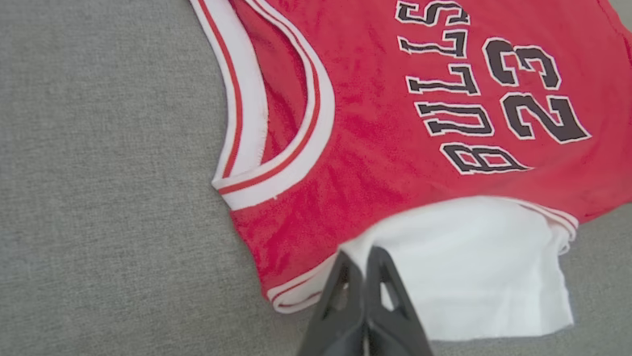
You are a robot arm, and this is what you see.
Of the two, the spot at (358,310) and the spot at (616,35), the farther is the spot at (616,35).
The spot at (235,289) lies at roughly 8.0 inches from the camera.
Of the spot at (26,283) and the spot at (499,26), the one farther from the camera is the spot at (499,26).
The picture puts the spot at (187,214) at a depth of 8.3 inches.
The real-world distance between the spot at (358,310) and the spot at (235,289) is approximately 5.3 inches.
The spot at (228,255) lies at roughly 8.2 inches from the camera.
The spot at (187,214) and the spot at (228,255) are 1.2 inches apart.
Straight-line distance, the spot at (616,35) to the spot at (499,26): 6.4 inches.
